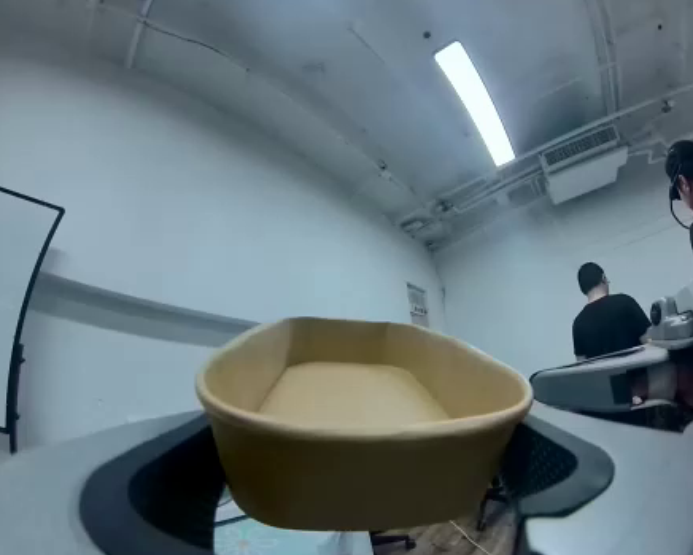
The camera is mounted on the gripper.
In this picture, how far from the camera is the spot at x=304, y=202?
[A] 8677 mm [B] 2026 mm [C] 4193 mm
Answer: B
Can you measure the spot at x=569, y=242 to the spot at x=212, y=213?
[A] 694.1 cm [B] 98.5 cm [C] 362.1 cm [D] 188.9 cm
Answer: C
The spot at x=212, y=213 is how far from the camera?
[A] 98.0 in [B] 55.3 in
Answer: B
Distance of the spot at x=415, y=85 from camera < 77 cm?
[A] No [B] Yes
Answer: A
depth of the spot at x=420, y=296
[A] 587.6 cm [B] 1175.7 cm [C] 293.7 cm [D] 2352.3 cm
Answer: C
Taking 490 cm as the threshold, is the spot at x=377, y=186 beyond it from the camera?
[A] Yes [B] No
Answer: B
